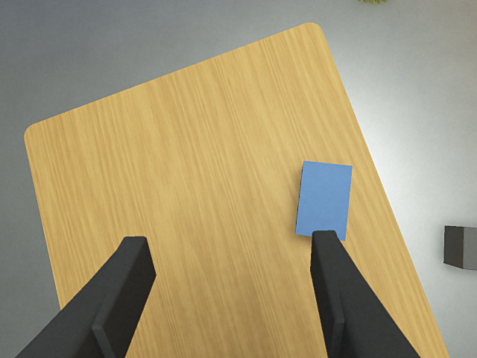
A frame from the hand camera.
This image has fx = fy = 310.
**Question:** if the hand moves 20 centimetres straight ahead, does it still fall short of the block at (323, 198)
**Answer:** No.

**Question:** What is the projected distance from the fingertips to point (307, 92) along the approach direction? Don't use digits.
**Answer:** Eighteen centimetres.

**Question:** Compute the displacement from the fingertips to point (113, 39) in the end-effector frame. Don't use digits.
**Answer:** Twelve centimetres to the left / four centimetres up / twenty-three centimetres forward.

